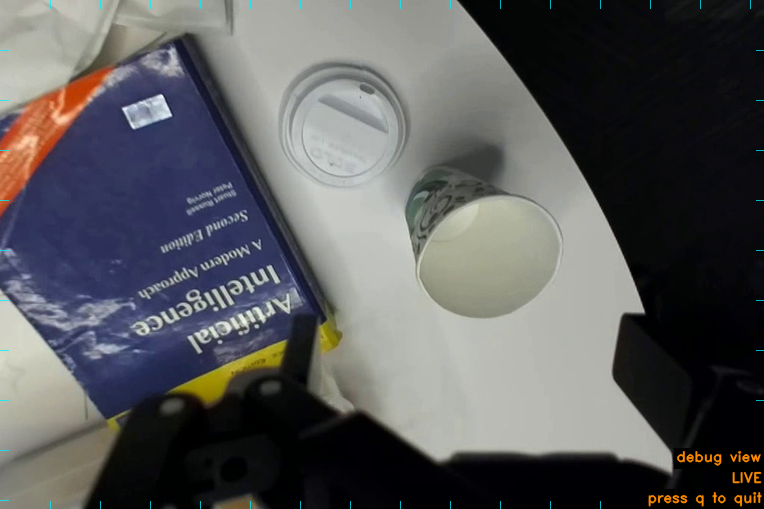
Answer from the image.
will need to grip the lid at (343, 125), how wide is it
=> 84 millimetres.
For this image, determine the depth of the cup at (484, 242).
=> 356 millimetres.
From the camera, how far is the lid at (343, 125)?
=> 367 millimetres.
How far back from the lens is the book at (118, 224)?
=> 351 millimetres.
